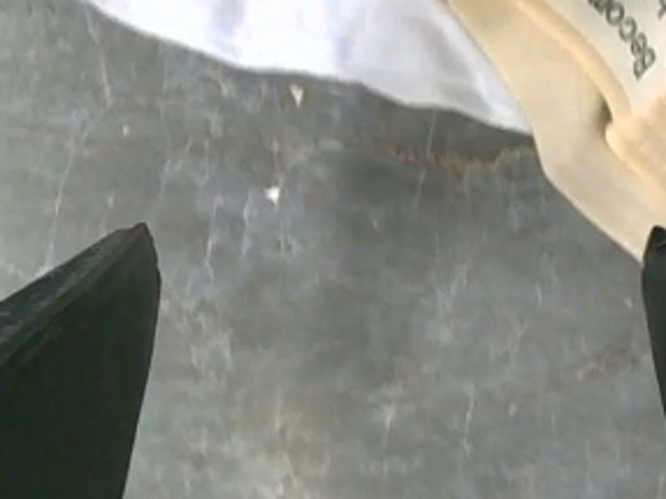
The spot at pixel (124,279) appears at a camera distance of 0.130 metres.
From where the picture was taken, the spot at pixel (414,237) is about 0.241 metres away.
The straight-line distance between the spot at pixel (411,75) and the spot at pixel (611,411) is 0.101 metres.
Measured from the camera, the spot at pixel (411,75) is 0.224 metres away.
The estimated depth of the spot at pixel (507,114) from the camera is 0.230 metres.
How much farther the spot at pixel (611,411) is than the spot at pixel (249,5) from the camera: 0.035 metres.
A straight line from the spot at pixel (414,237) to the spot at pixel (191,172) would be 0.055 metres long.
